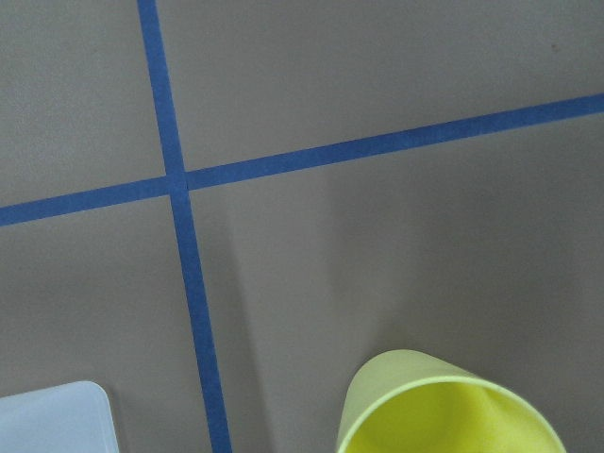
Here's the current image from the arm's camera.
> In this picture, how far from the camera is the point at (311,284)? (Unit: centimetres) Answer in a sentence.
The camera is separated from the point at (311,284) by 22.0 cm.
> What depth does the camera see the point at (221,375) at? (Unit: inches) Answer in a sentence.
The point at (221,375) has a depth from the camera of 8.7 in.
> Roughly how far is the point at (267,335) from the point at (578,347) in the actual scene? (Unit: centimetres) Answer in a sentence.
Measured point to point, the point at (267,335) and the point at (578,347) are 15.3 cm apart.
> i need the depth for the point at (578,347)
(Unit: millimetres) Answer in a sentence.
The point at (578,347) appears at a camera distance of 214 mm.
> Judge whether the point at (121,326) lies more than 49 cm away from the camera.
No
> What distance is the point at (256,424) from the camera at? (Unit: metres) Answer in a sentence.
The distance from the camera to the point at (256,424) is 0.219 m.
